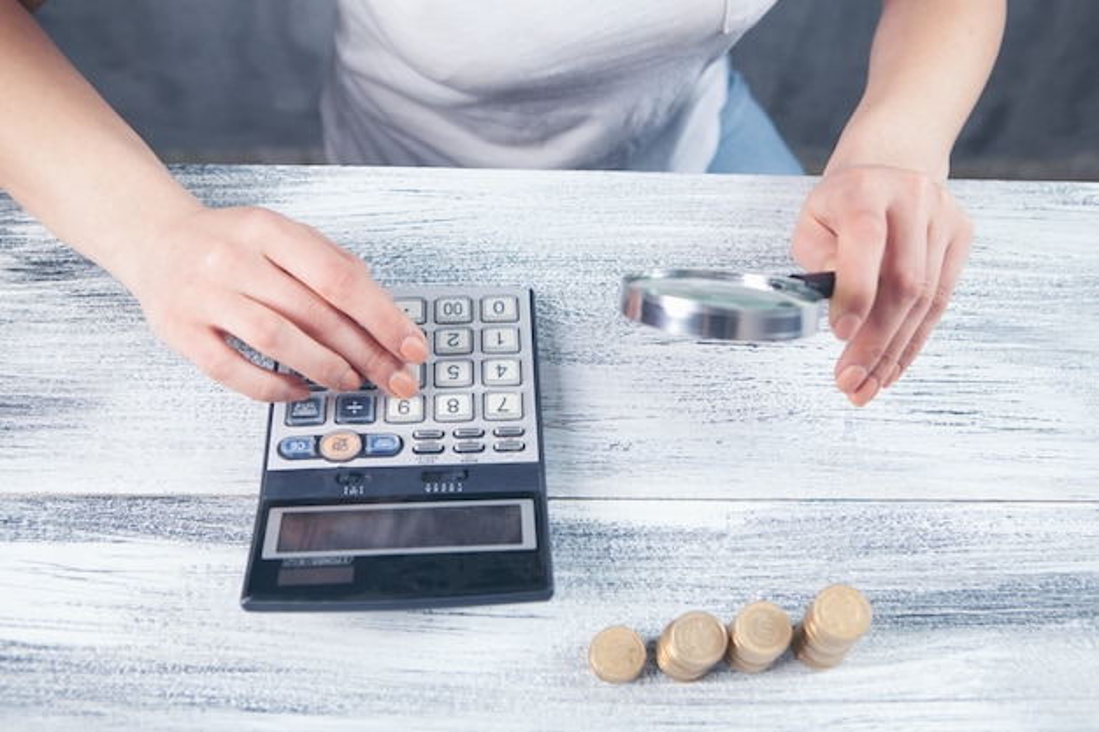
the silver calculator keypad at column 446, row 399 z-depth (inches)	32.2
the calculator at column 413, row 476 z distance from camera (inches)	31.2
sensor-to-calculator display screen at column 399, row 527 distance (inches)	30.5
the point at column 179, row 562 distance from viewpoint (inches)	30.5
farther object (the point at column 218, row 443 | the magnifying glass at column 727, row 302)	point at column 218, row 443
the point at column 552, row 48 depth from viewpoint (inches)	39.2
